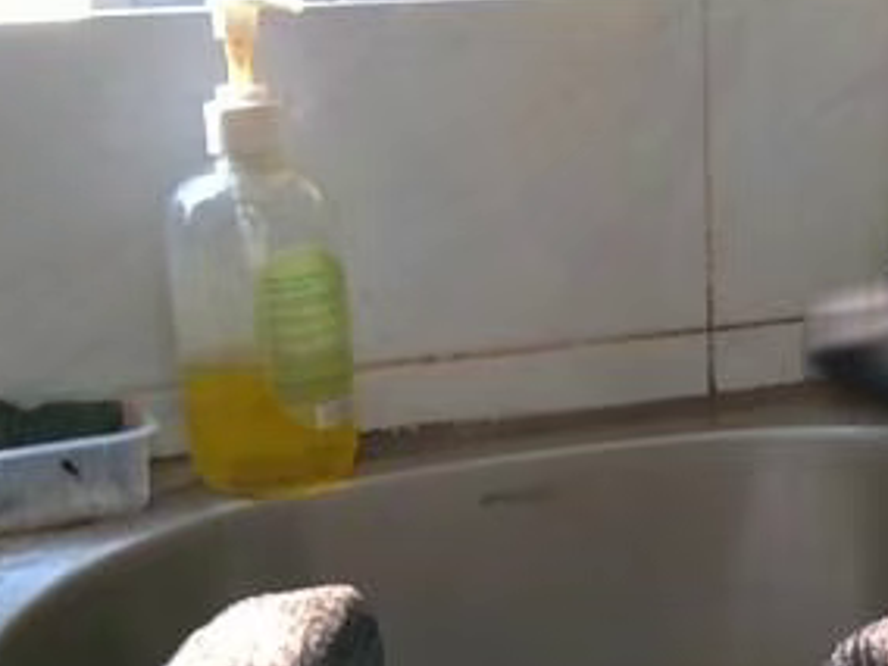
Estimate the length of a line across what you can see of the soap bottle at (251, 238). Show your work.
Actual size ≈ 18.6 cm
Edge pixels: (224, 2), (281, 489)
Size in the image = √((281 − 224)² + (489 − 2)²) = 490 px
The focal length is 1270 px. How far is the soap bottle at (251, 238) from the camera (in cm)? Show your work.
Depth = focal length × actual size / size in the image = 1270 × 18.6 / 490 = 48.2 cm
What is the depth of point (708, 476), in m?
0.56
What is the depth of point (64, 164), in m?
0.52
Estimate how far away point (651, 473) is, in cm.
55.6
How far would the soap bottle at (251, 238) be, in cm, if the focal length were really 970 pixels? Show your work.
Depth = focal length × actual size / size in the image = 970 × 18.6 / 490 = 36.8 cm
